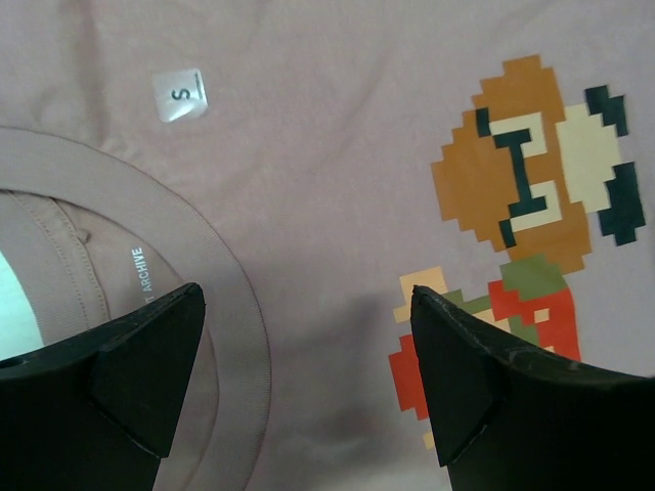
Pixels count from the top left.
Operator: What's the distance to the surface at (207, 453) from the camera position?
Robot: ~168 millimeters
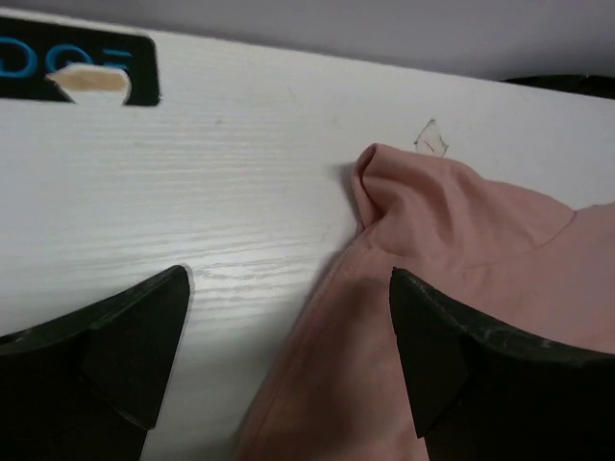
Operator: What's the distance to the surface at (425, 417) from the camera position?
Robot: ~104 millimeters
